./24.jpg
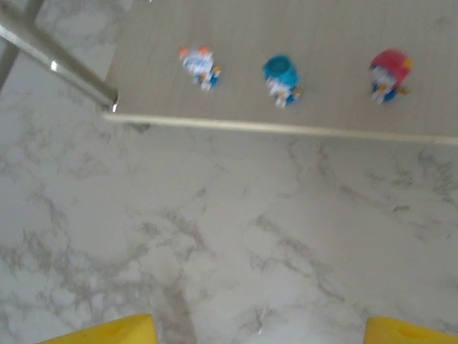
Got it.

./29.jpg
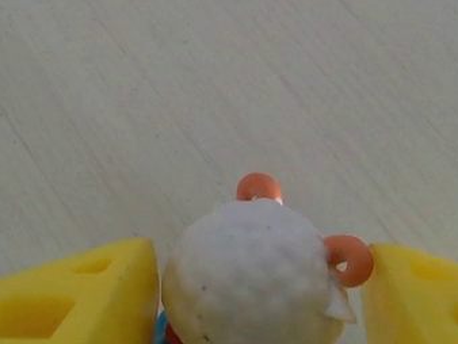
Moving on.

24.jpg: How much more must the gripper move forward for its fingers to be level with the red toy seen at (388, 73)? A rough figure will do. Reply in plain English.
The along-axis distance from the fingertips to the red toy seen at (388, 73) works out to 21 centimetres.
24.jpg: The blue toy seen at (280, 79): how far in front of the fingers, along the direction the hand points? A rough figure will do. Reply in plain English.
The remaining forward travel before the fingers are even with the blue toy seen at (280, 79) is 23 centimetres.
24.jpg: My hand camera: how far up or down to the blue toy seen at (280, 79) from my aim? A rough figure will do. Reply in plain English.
The gripper's vertical error to the blue toy seen at (280, 79), expressed in its own frame, is 5 centimetres up.
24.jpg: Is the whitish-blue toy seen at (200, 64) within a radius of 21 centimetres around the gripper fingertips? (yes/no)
no
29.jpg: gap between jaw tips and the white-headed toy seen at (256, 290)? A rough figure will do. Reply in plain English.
The straight-line distance between the gripper tips and the white-headed toy seen at (256, 290) is 2 centimetres.
